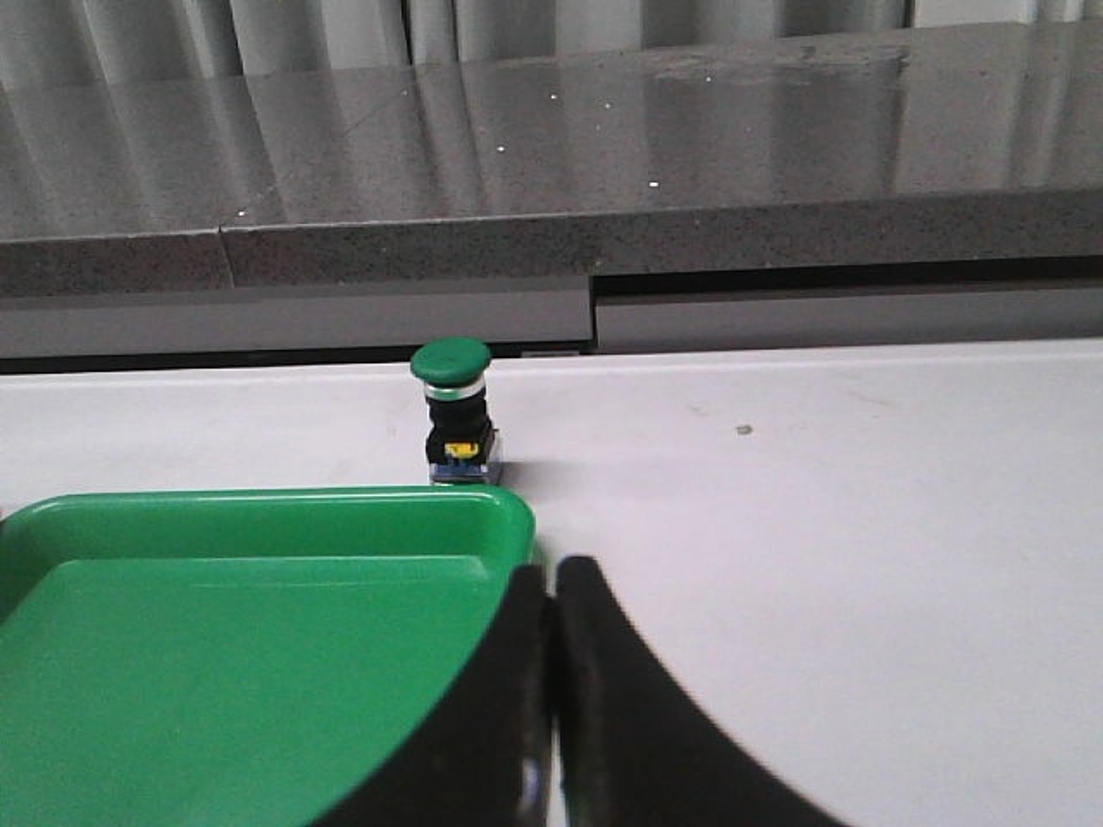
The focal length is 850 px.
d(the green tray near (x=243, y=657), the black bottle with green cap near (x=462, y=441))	132 millimetres
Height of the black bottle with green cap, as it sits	78 millimetres
